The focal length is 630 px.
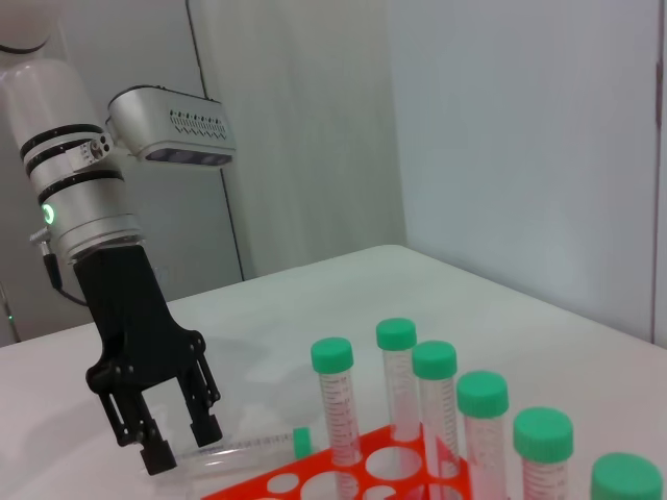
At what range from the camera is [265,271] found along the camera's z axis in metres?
1.95

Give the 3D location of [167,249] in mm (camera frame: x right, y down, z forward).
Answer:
(-573, -8, 2090)

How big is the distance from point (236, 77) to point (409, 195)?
1.05 m

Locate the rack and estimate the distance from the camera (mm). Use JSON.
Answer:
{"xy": [313, 484], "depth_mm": 327}

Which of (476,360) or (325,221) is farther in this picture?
(325,221)

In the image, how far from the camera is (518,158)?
648mm

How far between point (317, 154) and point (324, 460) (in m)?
1.12

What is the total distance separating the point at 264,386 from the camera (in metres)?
0.54

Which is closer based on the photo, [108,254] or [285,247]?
[108,254]

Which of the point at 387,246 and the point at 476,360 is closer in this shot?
the point at 476,360

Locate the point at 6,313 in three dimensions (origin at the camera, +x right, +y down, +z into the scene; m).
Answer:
(-0.972, 0.178, 1.855)

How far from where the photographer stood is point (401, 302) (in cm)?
68.7

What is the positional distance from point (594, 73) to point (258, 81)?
3.880 ft

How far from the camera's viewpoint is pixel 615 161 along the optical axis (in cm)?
54.2

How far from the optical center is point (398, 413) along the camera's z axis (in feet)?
1.11

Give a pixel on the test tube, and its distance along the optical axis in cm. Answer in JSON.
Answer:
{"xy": [250, 449], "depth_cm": 45.6}

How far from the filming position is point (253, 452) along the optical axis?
451mm

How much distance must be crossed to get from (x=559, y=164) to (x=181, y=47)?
1.62m

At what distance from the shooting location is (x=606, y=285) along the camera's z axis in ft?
1.92
